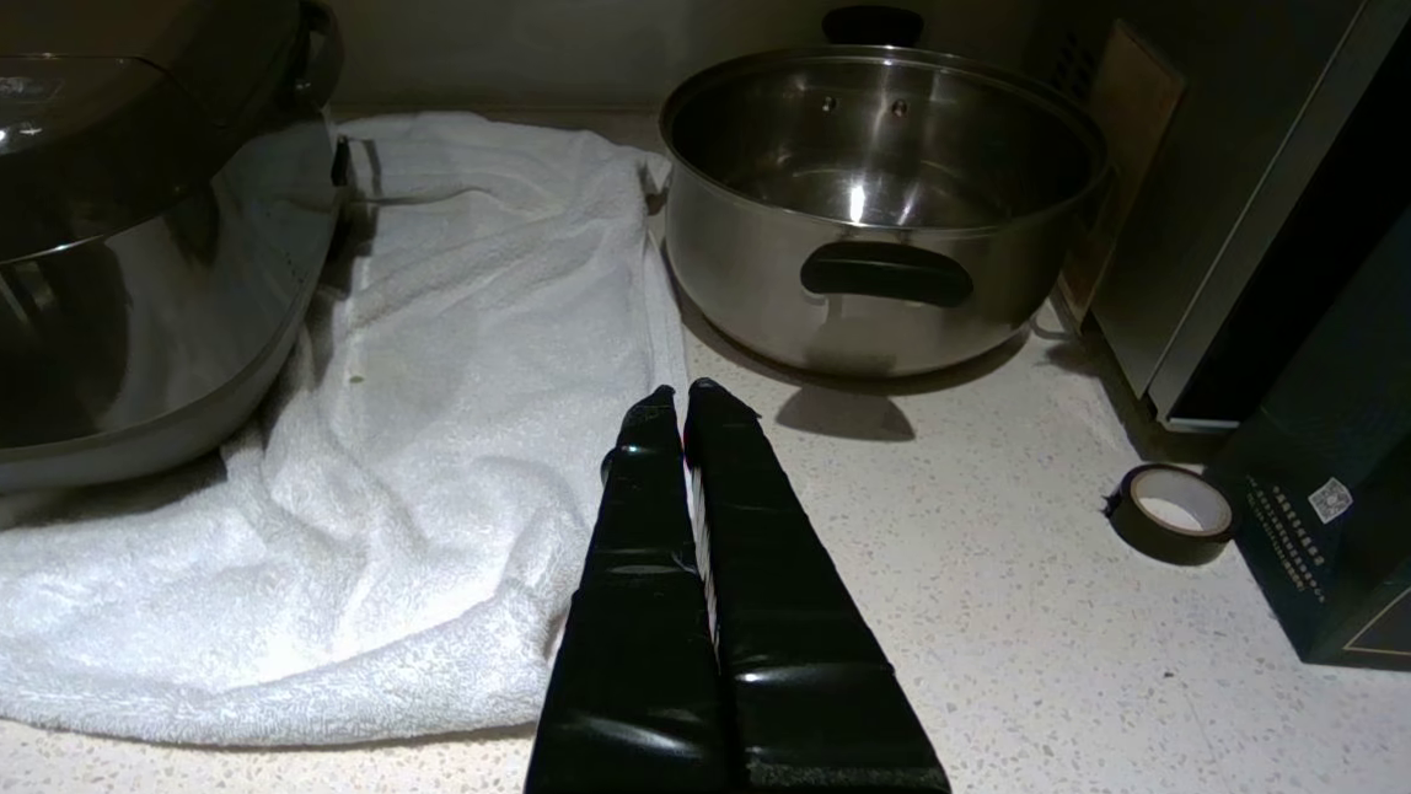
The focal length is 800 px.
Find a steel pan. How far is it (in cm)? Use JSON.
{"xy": [883, 196], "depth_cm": 56.2}
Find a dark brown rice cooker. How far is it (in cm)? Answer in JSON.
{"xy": [60, 223], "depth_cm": 29.1}
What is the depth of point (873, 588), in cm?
37.7
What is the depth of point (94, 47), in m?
0.31
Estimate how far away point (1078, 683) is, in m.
0.35
